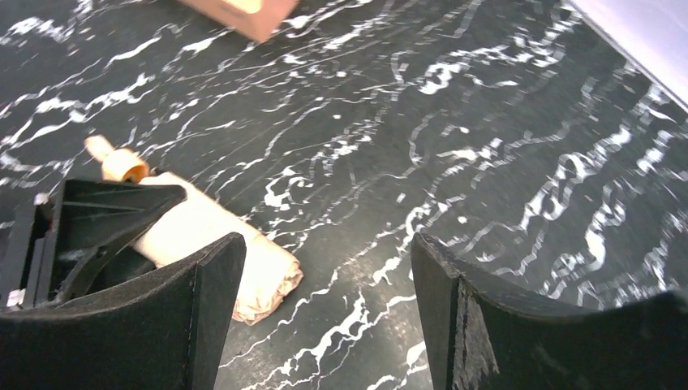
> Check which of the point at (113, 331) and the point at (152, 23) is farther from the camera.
The point at (152, 23)
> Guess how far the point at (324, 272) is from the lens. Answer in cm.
31 cm
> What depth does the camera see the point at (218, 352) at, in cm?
12 cm
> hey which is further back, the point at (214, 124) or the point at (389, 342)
The point at (214, 124)
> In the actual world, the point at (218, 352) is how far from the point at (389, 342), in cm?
20 cm
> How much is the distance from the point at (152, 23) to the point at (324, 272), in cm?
33 cm
